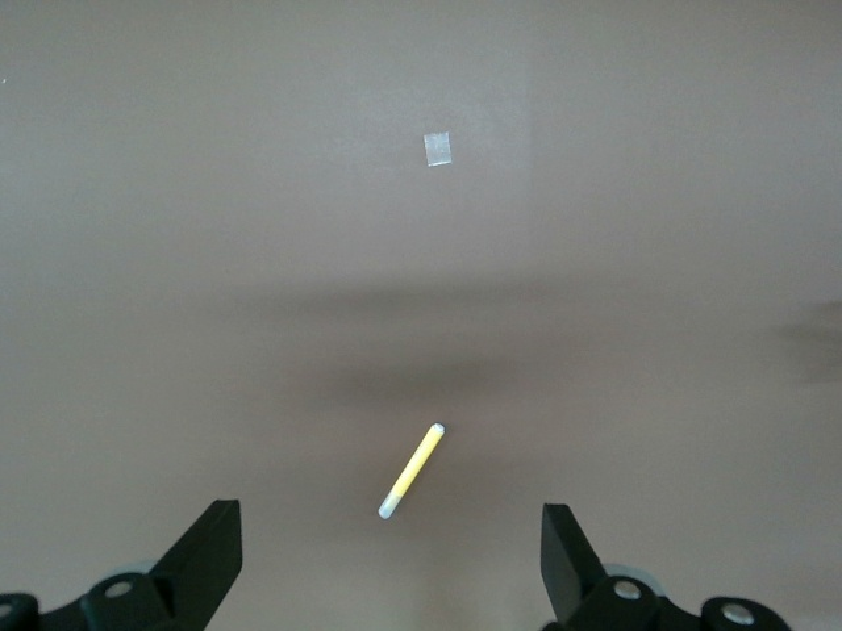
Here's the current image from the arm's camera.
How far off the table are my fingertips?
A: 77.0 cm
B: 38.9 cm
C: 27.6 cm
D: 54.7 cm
B: 38.9 cm
